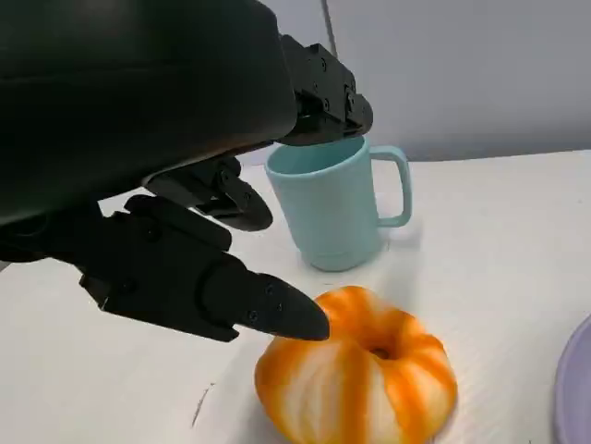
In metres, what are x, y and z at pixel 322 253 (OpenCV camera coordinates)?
(0.018, 0.025, 0.295)

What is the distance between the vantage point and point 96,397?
0.870 feet

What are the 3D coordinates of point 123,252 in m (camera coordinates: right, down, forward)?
(-0.041, 0.007, 0.084)

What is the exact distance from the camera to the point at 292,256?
34.3 centimetres

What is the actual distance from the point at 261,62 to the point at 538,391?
0.707 ft

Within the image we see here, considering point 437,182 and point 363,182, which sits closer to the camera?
point 363,182

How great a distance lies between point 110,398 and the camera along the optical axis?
0.261 meters

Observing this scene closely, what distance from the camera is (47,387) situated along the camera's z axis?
285 mm

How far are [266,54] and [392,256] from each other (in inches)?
9.96

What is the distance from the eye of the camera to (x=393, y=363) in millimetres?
186

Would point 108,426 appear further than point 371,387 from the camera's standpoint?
Yes

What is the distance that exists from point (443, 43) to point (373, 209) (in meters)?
0.211

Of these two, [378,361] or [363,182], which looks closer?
[378,361]

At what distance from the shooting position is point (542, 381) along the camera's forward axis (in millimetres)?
194

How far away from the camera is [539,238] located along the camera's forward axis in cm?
28.1

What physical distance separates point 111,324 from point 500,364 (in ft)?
1.023

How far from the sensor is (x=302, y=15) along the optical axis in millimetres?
393

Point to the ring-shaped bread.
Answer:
[355, 379]
